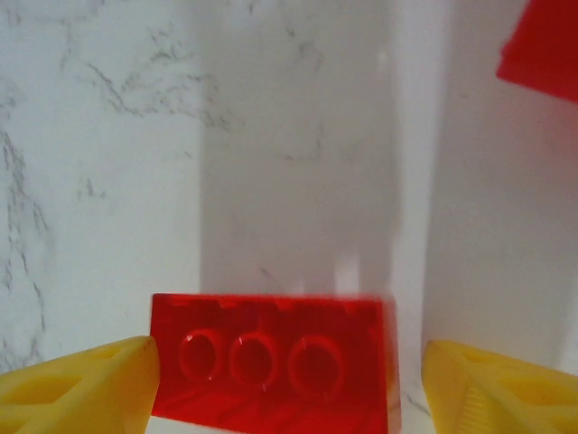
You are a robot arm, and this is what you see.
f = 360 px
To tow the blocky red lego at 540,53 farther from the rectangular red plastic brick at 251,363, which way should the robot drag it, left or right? right
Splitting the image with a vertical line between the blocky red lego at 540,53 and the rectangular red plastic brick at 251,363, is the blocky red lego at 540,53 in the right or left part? right
